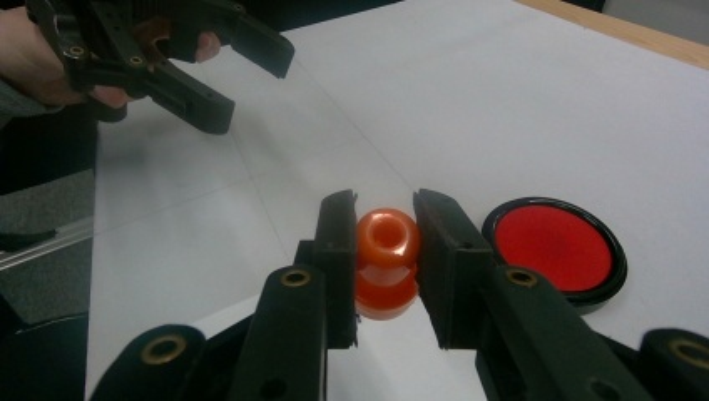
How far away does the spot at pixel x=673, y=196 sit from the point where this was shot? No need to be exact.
0.22 metres
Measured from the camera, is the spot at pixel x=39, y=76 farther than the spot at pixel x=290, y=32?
No
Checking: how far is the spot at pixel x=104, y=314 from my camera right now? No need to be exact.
0.19 metres
